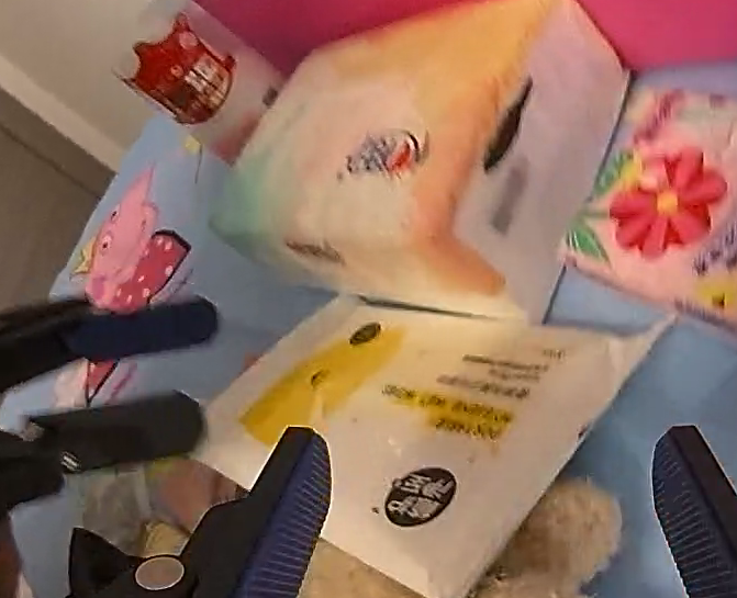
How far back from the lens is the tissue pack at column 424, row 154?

approx. 6.4 inches

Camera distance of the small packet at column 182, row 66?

approx. 9.5 inches

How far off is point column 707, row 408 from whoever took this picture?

approx. 5.3 inches

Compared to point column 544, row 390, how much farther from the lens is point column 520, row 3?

approx. 1.0 inches

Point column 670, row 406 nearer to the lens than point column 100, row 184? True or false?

true

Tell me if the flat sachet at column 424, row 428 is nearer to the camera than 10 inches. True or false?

true

